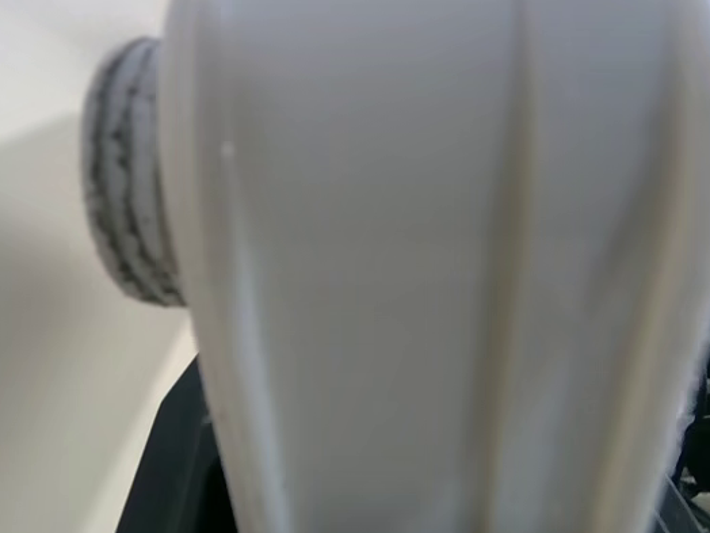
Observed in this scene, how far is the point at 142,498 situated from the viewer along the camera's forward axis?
0.058 meters

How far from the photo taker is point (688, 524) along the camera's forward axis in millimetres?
71

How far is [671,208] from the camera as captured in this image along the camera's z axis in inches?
2.28

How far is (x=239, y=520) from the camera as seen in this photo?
59mm

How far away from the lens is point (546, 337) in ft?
0.201

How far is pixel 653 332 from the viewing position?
6.1cm

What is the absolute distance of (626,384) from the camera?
64mm

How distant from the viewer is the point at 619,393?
0.064 metres

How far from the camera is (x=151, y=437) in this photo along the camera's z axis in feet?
0.208
